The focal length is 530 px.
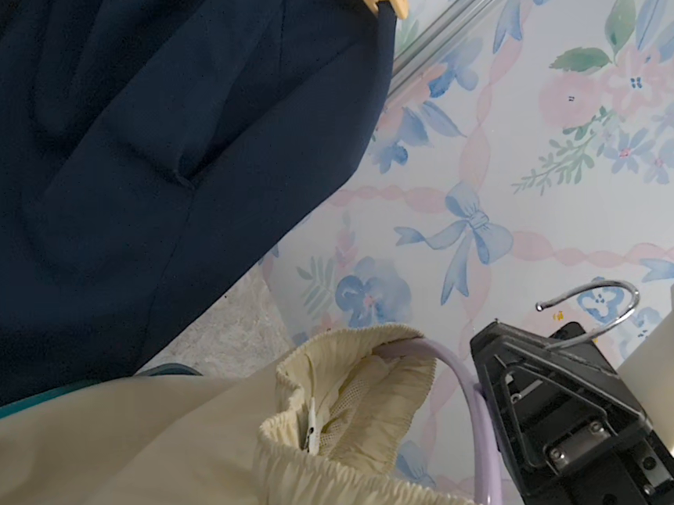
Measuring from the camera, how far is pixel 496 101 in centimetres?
86.1

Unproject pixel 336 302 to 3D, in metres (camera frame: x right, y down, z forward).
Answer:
(0.003, 0.089, 0.951)

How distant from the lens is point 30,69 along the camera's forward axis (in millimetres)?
423

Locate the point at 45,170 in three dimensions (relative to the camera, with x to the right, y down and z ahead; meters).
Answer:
(-0.207, -0.052, 0.418)

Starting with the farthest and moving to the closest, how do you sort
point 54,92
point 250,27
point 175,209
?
point 54,92 > point 175,209 > point 250,27

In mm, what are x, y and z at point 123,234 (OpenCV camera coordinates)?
(-136, -8, 364)

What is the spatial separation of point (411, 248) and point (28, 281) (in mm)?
609

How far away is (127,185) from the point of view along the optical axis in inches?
14.24

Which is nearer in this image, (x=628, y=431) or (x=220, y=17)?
(x=628, y=431)

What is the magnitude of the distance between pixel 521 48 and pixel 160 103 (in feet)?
2.264

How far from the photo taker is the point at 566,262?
29.90 inches

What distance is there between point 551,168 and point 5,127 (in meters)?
0.682

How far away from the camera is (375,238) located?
93.2cm

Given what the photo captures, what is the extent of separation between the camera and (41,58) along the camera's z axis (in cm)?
41.8

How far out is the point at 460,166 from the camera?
874 millimetres

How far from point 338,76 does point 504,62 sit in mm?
640

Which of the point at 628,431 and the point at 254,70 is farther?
the point at 254,70

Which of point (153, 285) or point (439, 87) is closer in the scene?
point (153, 285)

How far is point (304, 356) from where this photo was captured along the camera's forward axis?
247mm

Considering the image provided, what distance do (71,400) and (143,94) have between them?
17.8cm

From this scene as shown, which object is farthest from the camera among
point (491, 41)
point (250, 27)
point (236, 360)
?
point (491, 41)

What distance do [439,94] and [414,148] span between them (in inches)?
3.69

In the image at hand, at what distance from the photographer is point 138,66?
0.389 meters
